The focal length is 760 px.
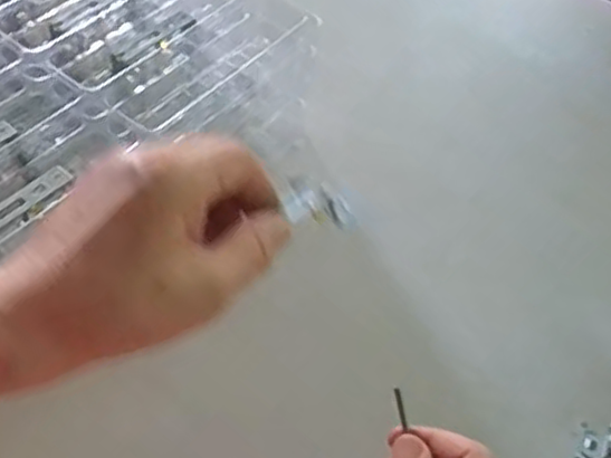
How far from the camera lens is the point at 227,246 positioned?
32.2 centimetres

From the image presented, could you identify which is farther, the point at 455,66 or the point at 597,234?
the point at 455,66

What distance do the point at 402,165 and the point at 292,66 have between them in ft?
0.407

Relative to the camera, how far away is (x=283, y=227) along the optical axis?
353 millimetres

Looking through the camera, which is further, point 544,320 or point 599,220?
point 599,220

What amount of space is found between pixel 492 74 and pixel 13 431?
0.523m

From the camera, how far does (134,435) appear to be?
43.3cm

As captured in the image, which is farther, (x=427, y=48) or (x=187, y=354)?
(x=427, y=48)

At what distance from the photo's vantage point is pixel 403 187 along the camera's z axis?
0.607m

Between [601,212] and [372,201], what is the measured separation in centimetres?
19.2

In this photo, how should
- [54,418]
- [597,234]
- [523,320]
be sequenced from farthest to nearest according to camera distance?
1. [597,234]
2. [523,320]
3. [54,418]

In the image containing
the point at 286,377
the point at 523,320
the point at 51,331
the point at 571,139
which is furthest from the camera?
the point at 571,139

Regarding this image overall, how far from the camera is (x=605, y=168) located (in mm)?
666

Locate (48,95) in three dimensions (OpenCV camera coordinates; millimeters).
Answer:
(-171, -89, 501)

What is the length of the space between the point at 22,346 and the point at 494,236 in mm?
405

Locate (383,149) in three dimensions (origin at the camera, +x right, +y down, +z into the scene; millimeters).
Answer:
(64, -65, 629)

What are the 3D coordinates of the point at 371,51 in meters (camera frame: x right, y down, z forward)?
(0.061, -0.164, 0.710)

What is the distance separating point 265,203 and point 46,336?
117 millimetres

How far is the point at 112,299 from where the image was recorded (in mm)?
282

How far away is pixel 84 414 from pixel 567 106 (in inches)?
20.02

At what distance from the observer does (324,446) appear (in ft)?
1.453

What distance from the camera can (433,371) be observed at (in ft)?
1.642

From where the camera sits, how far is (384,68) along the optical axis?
699 mm
